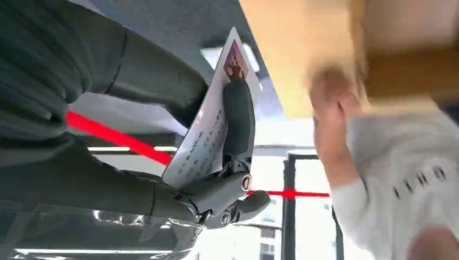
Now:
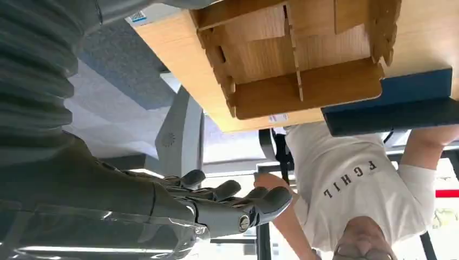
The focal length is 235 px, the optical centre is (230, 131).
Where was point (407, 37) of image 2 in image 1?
out of view
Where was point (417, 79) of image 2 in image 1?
out of view
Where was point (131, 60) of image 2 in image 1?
[173, 31]
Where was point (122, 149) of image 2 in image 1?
[154, 124]
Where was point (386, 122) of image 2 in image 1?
out of view
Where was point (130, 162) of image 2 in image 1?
[161, 137]
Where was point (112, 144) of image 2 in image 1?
[145, 119]
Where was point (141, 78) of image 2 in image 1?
[180, 52]
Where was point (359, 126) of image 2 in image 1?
out of view
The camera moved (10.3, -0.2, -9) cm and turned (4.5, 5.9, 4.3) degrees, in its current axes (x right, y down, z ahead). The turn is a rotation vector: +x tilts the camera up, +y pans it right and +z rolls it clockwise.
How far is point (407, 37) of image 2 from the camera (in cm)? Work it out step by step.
In image 1: out of view, so can't triangulate
Depth by eye ≈ 37.7 cm
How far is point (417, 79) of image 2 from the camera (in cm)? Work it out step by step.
In image 1: out of view, so can't triangulate
Depth by eye ≈ 46.7 cm
